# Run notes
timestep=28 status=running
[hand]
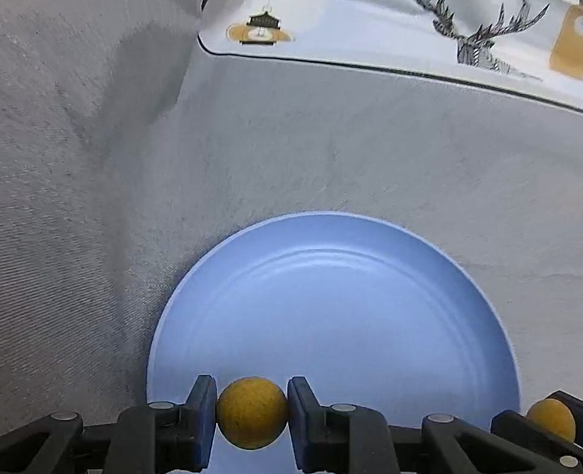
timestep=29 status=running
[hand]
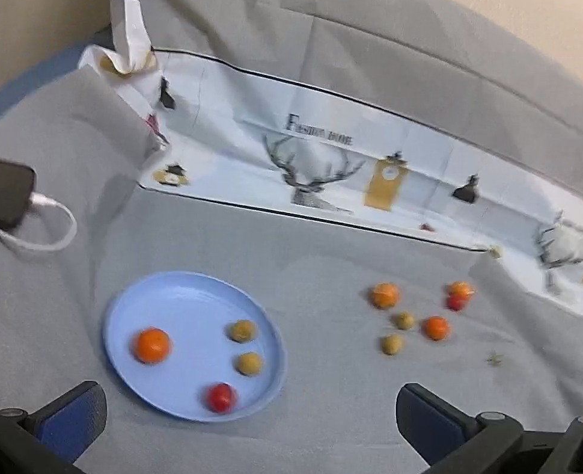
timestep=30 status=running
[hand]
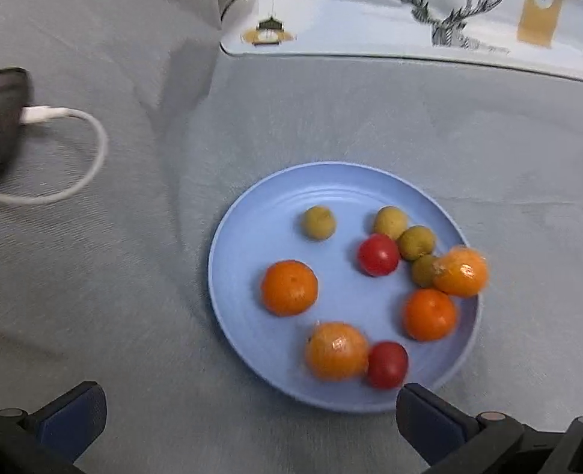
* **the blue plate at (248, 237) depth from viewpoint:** 0.330 metres
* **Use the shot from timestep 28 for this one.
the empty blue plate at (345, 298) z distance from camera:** 0.250 metres
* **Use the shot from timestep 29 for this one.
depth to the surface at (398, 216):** 0.863 metres
